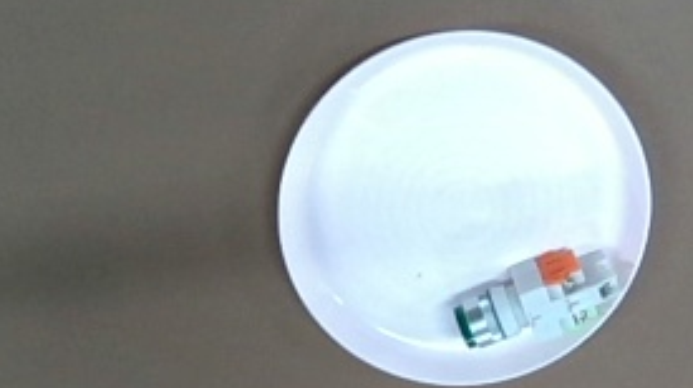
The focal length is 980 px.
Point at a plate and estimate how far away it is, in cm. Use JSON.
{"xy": [467, 152], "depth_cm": 48.1}
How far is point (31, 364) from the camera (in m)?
0.52
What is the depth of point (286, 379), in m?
0.53
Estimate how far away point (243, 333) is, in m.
0.52
